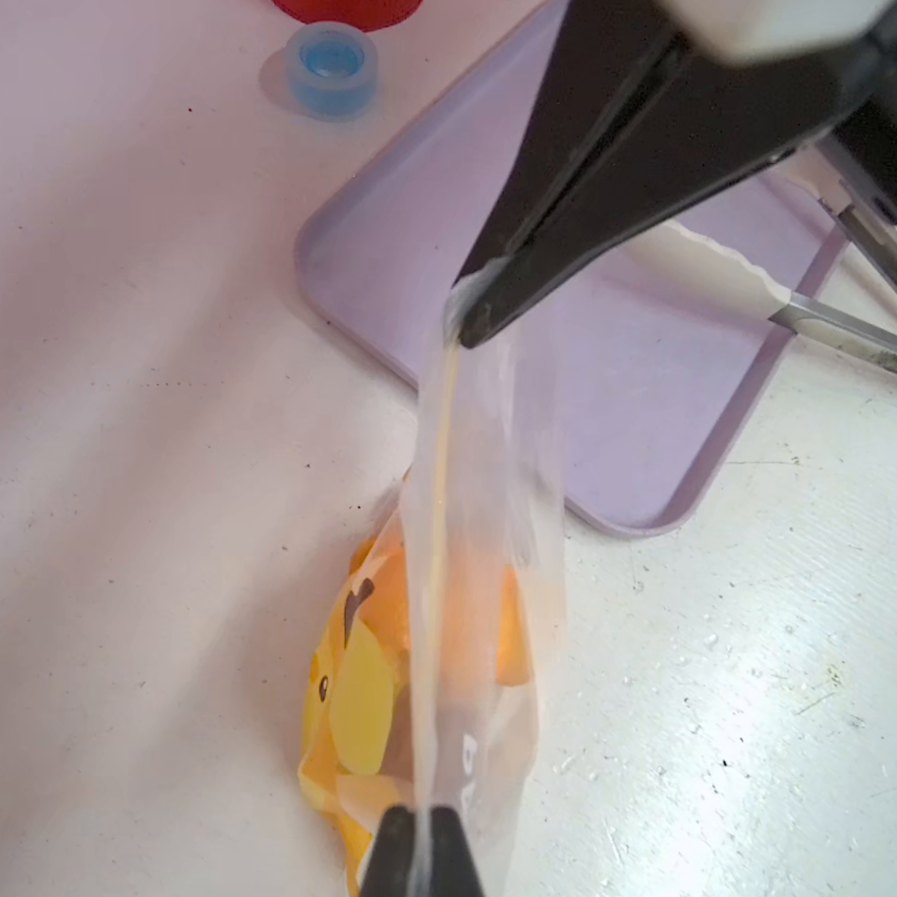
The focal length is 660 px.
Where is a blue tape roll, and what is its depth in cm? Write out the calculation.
Position in the image: (328, 49)
Edges: (332, 23), (332, 119)
Size in pixels = 119 - 23 = 96 px
Real size ≈ 5.2 cm
Distance from the camera = focal length * real size / size in pixels = 660 * 5.2 / 96 = 35.8 cm
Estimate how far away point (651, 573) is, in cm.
28.6
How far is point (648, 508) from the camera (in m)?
0.29
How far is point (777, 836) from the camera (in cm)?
25.1
